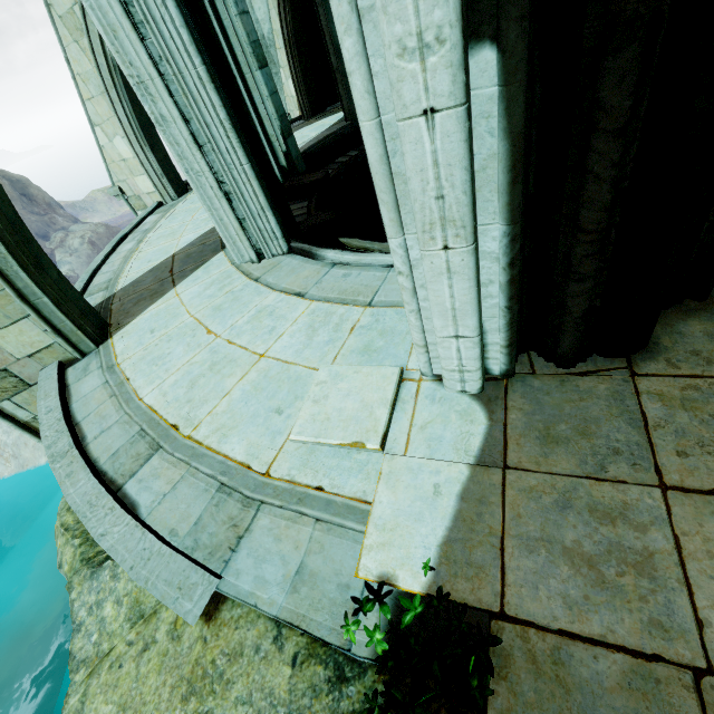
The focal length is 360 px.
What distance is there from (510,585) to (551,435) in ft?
3.14

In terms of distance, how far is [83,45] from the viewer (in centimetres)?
714

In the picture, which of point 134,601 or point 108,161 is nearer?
point 134,601

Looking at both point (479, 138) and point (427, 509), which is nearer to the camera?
point (479, 138)

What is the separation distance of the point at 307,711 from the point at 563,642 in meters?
1.29

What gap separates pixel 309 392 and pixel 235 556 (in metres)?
1.33

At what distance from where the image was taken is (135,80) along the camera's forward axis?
3.92 m

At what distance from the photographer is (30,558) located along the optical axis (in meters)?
24.5

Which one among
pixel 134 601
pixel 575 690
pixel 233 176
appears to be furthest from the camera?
pixel 233 176

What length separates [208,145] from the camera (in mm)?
4281

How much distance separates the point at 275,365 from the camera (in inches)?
143

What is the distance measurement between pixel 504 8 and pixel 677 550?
98.7 inches

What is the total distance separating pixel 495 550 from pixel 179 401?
10.4 feet

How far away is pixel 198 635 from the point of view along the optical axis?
7.05 feet

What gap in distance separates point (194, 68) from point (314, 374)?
352 centimetres

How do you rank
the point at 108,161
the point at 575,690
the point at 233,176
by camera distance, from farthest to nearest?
the point at 108,161 > the point at 233,176 > the point at 575,690

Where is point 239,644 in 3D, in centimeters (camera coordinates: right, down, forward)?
(-68, 166, 206)

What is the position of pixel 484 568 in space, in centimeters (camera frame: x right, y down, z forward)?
(69, 114, 192)

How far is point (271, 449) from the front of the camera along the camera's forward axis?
291cm

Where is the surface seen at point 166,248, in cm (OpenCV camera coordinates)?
(-373, -213, 700)

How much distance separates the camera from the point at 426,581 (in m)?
1.96

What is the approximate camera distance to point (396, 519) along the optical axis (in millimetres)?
2229

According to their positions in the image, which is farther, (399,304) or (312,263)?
(312,263)
